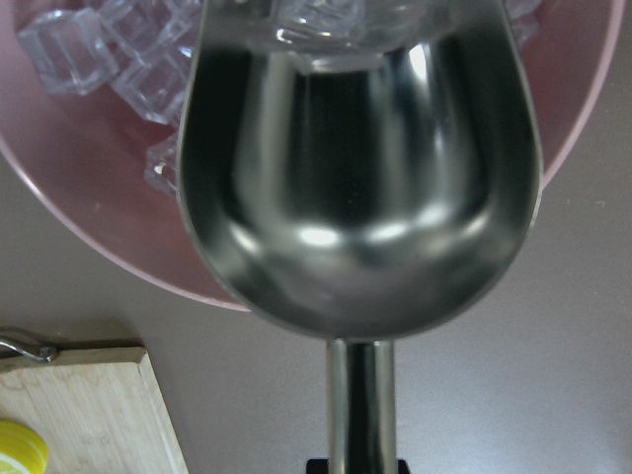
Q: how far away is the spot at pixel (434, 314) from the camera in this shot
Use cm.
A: 13.0 cm
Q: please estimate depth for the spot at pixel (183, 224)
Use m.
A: 0.199 m
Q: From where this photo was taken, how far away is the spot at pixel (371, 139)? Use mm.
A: 150 mm
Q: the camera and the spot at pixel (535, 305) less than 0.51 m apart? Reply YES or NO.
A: YES
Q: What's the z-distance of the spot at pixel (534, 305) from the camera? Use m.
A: 0.298 m
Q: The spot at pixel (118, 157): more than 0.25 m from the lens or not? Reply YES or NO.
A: NO
